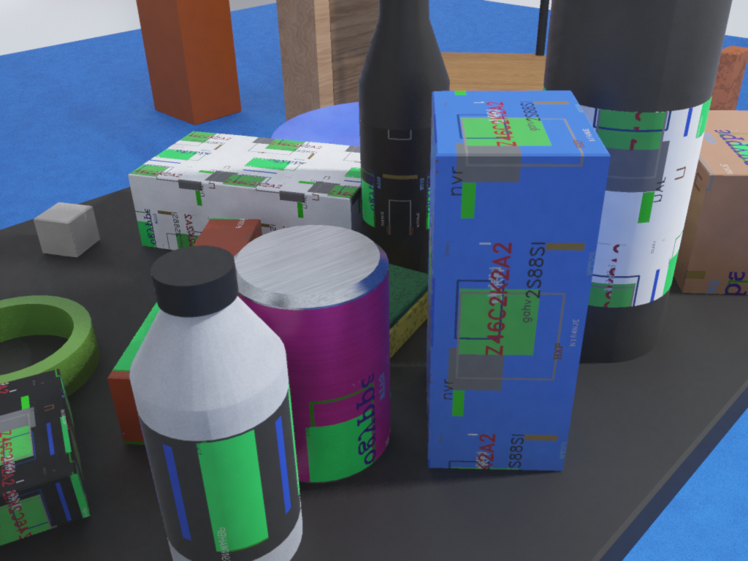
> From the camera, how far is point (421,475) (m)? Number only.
0.372
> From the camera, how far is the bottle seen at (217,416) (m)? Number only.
0.269
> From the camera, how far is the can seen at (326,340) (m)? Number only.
0.321
